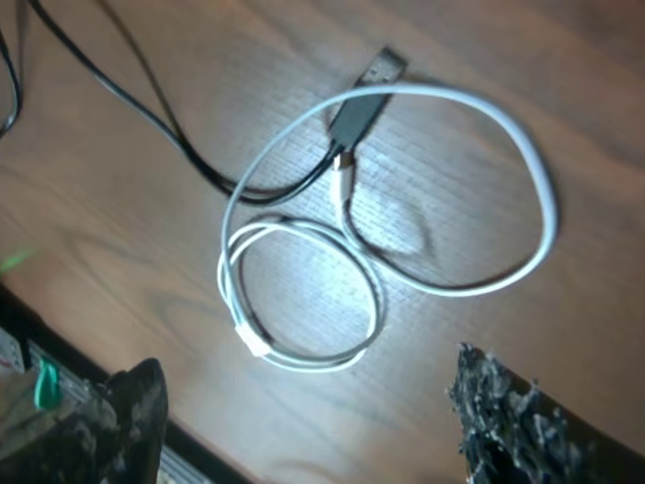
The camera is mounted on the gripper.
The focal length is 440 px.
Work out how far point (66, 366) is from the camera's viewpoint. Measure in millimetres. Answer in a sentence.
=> Point (66, 366) sits 450 millimetres from the camera.
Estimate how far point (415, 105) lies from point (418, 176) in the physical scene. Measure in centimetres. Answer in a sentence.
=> The Euclidean distance from point (418, 176) to point (415, 105) measures 3.1 centimetres.
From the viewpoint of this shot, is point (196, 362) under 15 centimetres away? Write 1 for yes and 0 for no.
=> 0
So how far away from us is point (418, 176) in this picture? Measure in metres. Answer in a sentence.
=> From the lens, point (418, 176) is about 0.195 metres away.
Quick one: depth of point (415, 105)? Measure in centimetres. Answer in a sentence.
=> From the viewpoint of this photo, point (415, 105) is 18.0 centimetres away.
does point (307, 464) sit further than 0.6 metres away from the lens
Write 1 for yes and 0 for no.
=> 0
